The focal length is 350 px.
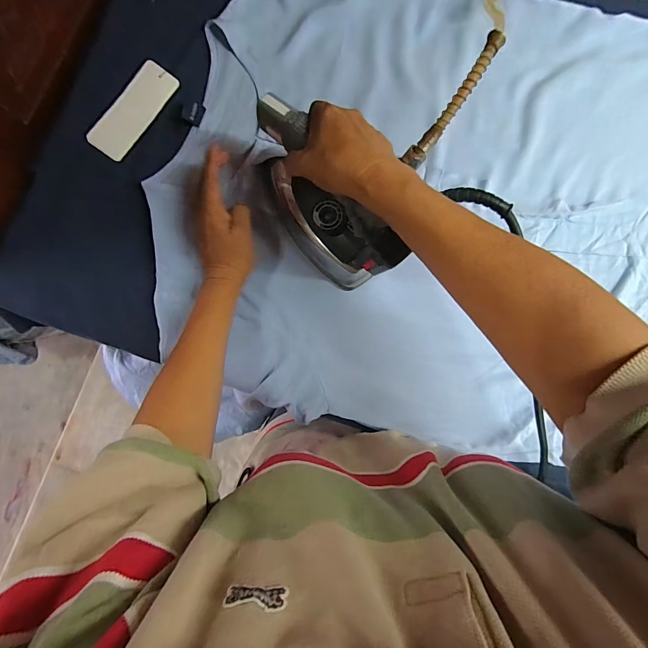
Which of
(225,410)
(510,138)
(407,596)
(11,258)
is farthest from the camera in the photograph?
(225,410)

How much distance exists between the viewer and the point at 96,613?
17.9 centimetres

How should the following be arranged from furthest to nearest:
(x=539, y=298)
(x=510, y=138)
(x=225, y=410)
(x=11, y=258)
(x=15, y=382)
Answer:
(x=15, y=382) → (x=225, y=410) → (x=510, y=138) → (x=11, y=258) → (x=539, y=298)

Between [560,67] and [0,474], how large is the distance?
190.9 centimetres

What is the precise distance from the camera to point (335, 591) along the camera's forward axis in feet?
0.605

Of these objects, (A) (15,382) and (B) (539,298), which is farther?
(A) (15,382)

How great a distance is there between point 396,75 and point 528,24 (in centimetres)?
19.4

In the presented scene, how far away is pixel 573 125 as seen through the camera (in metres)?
0.438

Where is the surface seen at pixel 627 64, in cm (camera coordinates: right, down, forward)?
(40.5, -34.7, 43.8)

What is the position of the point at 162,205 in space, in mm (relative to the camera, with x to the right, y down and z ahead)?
(-185, -137, 401)

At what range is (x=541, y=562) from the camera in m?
0.172

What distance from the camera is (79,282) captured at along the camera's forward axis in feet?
1.319

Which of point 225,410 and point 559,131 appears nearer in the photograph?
point 559,131

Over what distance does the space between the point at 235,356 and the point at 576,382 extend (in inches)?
12.83

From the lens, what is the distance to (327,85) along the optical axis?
0.424 m

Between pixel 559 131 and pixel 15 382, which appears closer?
pixel 559 131

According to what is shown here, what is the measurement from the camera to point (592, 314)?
0.616ft

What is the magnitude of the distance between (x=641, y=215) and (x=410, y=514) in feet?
1.635

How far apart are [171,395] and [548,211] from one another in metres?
0.485

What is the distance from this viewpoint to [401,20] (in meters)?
0.424

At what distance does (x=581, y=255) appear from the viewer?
0.439 m

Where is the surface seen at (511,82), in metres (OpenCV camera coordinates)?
(0.248, -0.320, 0.439)

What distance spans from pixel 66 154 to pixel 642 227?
0.715 m
